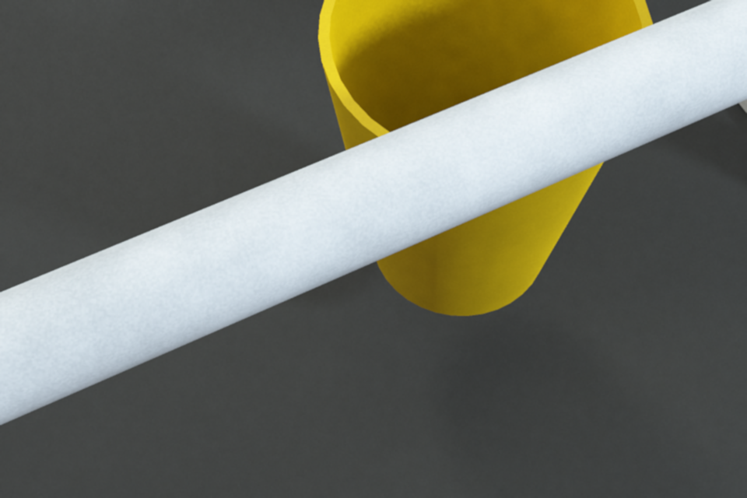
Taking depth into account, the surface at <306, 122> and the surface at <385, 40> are 13.9 cm apart.
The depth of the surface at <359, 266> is 24.0 cm.
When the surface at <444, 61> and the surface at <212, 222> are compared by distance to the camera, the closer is the surface at <212, 222>.
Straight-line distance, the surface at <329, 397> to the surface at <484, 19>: 15.5 cm.
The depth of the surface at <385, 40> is 33.4 cm.
